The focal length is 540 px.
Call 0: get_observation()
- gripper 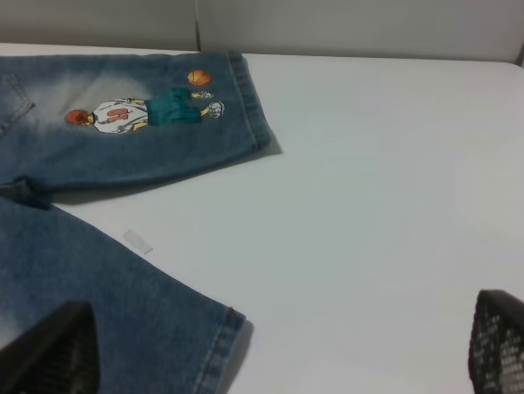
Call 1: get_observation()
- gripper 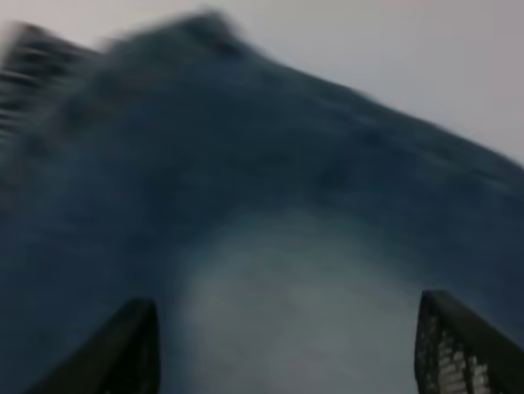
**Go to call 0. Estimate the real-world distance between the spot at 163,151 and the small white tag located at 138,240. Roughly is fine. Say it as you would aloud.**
five inches

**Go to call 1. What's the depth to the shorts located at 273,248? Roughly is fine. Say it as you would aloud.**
ten inches

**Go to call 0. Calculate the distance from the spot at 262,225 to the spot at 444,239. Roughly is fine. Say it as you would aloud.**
seven inches

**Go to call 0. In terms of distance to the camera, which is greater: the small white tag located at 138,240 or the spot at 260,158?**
the spot at 260,158

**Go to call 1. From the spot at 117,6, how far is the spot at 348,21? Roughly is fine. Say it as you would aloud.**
five inches

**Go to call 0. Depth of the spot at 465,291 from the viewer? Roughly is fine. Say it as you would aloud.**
eighteen inches

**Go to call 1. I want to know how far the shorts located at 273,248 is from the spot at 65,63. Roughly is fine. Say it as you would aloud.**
five inches

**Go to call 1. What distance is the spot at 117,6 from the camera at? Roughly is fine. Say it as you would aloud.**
eleven inches

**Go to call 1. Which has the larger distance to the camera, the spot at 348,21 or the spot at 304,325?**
the spot at 348,21

